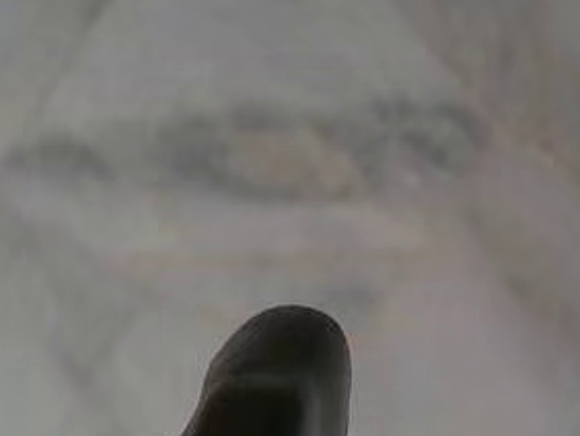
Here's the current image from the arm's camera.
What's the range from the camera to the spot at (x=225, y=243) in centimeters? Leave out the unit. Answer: 68.5
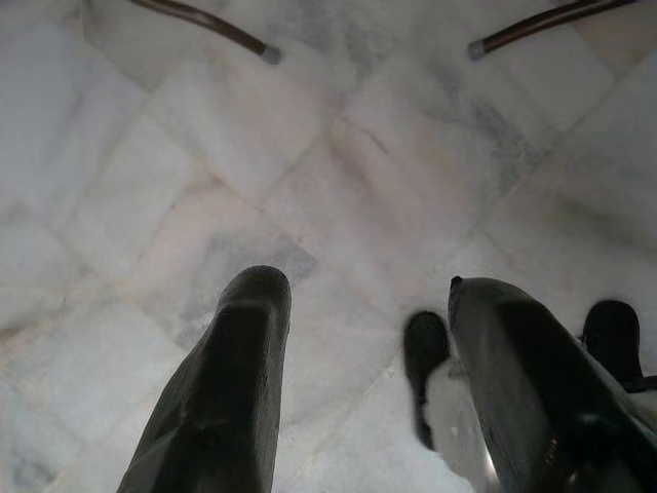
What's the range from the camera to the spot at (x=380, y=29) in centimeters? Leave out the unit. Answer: 66.8
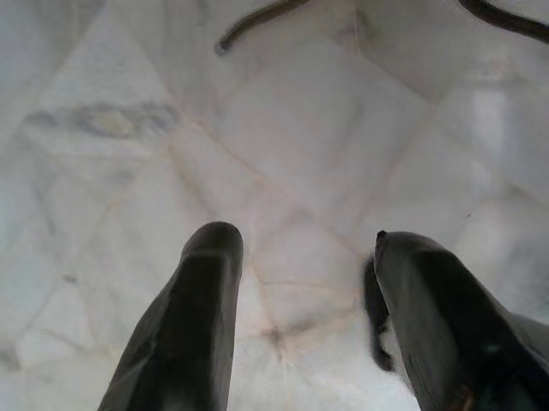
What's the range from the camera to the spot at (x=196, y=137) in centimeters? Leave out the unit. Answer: 71.0
